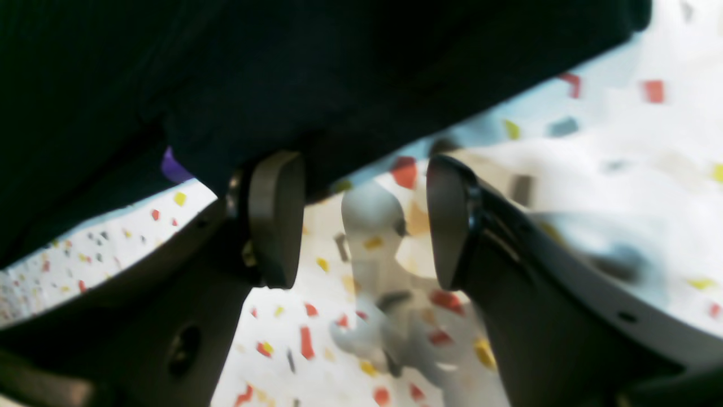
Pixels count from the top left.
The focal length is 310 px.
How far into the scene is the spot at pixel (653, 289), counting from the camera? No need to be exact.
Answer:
11 centimeters, roughly.
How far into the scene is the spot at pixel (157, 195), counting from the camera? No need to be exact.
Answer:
21 centimeters, roughly.
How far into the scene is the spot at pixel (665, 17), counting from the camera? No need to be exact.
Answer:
10 centimeters, roughly.
